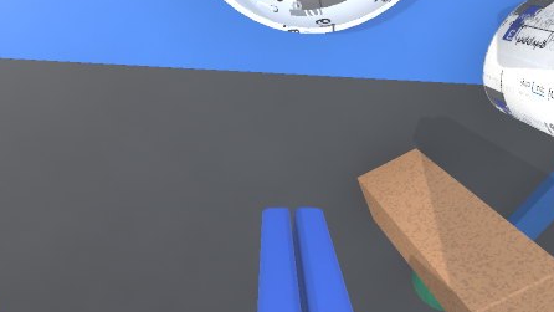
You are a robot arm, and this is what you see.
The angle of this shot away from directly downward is 30 degrees.
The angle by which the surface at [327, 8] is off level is 48 degrees.
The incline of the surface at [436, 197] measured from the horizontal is 90 degrees.
